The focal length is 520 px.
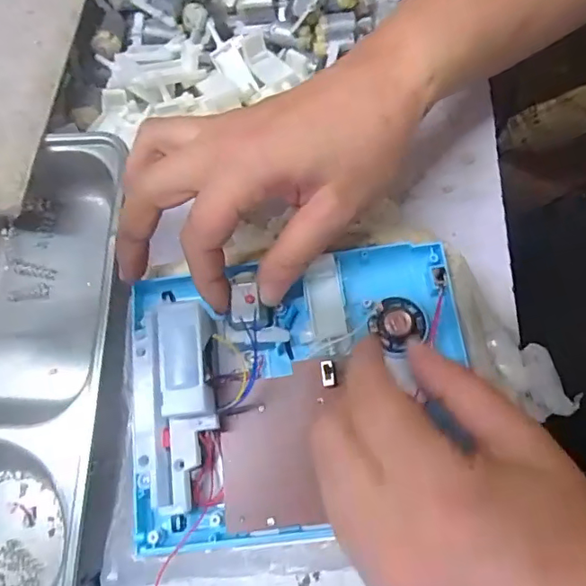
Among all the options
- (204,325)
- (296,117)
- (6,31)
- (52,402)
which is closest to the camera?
(296,117)

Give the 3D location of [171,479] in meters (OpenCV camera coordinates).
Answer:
(-0.054, 0.083, 0.232)

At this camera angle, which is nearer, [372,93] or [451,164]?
[372,93]

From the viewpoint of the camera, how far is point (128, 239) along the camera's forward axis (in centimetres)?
25.0

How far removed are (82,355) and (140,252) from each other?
0.290 feet

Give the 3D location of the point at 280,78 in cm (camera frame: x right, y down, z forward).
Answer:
(-0.7, -13.1, 31.8)

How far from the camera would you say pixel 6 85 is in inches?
12.23

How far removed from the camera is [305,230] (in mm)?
231

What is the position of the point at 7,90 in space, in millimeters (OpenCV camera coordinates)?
(-170, -121, 310)

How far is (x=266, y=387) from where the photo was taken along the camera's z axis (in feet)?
0.832

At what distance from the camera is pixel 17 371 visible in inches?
11.81

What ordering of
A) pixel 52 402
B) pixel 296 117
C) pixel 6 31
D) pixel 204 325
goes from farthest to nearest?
pixel 6 31 > pixel 52 402 > pixel 204 325 > pixel 296 117

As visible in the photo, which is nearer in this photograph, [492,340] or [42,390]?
[492,340]

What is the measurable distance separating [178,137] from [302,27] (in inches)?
5.99

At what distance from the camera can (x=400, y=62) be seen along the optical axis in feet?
0.725

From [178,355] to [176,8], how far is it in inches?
9.60

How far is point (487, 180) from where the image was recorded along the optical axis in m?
0.318

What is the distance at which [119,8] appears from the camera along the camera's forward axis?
0.352 metres

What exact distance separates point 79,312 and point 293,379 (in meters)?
0.142

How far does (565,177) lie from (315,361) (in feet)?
2.401

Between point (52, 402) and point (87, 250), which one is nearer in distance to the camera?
point (52, 402)

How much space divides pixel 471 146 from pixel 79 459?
28.9 centimetres

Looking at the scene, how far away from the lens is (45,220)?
1.083ft
